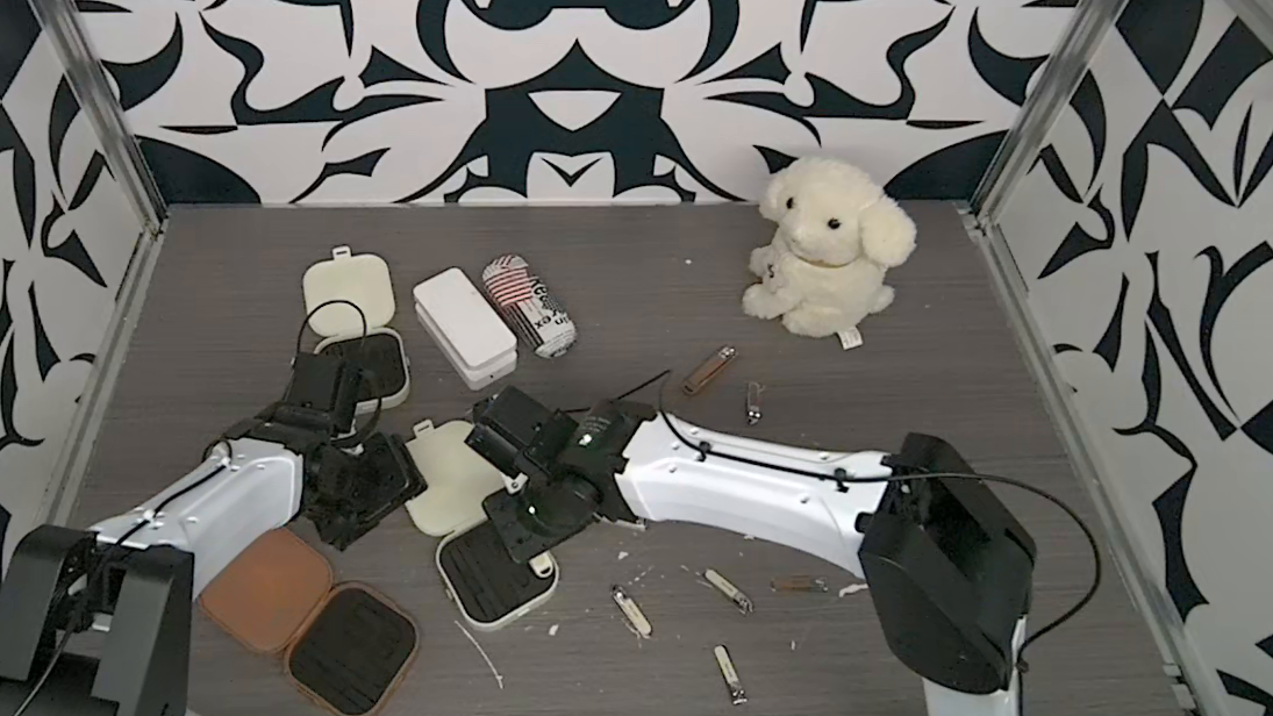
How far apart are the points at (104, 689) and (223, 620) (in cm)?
42.3
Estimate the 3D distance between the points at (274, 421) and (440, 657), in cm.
29.8
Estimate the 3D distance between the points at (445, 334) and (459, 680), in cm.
38.0
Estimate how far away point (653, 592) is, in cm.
89.3
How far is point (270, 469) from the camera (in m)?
0.62
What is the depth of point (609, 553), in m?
0.92
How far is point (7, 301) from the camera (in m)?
0.95
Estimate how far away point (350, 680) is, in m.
0.83
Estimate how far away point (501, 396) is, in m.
0.70
